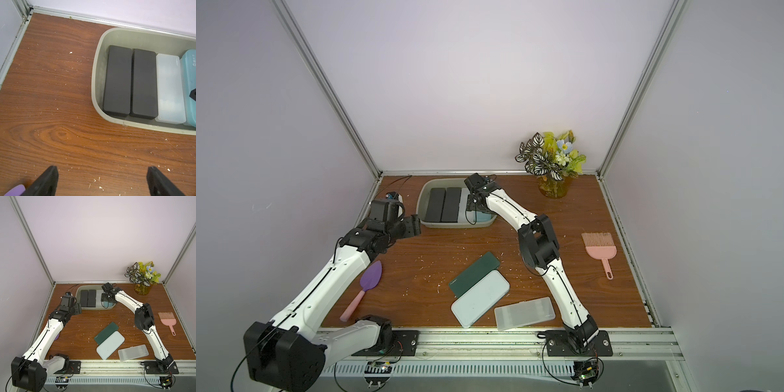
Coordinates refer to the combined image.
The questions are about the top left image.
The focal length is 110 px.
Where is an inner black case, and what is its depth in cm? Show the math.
Pixel: (144, 83)
Edge pixels: (144, 118), (146, 50)
Size in pixels = sqrt((146 - 144)^2 + (118 - 50)^2) = 68 px
True size ≈ 19.5 cm
Depth = focal length * true size / size in pixels = 110 * 19.5 / 68 = 31.5 cm
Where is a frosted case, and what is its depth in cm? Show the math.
Pixel: (169, 88)
Edge pixels: (171, 55), (171, 123)
Size in pixels = 123 - 55 = 68 px
True size ≈ 19.3 cm
Depth = focal length * true size / size in pixels = 110 * 19.3 / 68 = 31.2 cm
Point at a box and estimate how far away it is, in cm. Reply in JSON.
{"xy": [149, 36], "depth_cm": 32.1}
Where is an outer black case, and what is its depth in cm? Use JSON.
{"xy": [116, 79], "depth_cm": 29.7}
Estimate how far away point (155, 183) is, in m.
0.08
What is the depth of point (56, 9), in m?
0.42
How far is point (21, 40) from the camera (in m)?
0.37
